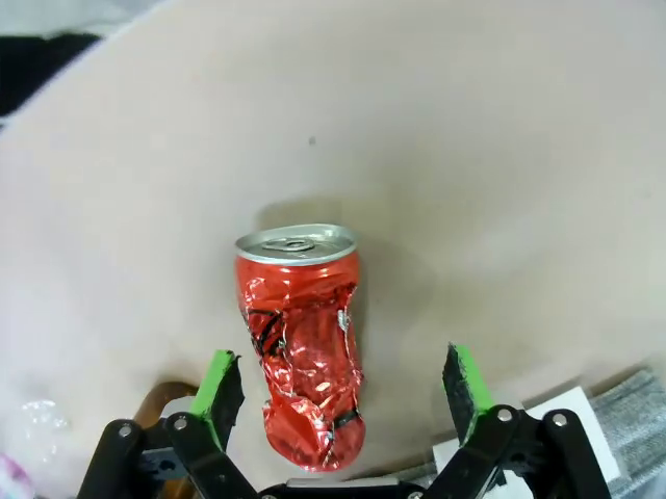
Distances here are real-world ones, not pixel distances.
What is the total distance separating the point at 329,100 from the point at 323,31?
3.3 centimetres

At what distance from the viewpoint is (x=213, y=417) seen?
103 millimetres

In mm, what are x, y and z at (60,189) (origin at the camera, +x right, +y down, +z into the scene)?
(-160, -39, 180)

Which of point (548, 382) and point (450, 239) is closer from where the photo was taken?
point (450, 239)

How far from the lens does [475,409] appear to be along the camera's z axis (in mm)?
99

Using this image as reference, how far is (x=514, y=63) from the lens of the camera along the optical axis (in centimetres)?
15.1

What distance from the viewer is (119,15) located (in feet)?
0.498

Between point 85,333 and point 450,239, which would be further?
point 85,333

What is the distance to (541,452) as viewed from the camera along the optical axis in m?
0.083

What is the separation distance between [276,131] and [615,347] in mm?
253

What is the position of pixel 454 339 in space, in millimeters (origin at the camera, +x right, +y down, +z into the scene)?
(68, 47, 202)

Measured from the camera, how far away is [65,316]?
8.25 inches

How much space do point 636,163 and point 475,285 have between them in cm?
12.2

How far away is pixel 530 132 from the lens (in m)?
0.162

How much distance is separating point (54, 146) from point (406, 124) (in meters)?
0.196

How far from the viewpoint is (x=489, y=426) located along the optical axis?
0.287 feet

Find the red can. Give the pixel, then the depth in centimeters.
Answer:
(304,343), 15.9 centimeters

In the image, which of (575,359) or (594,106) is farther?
(575,359)
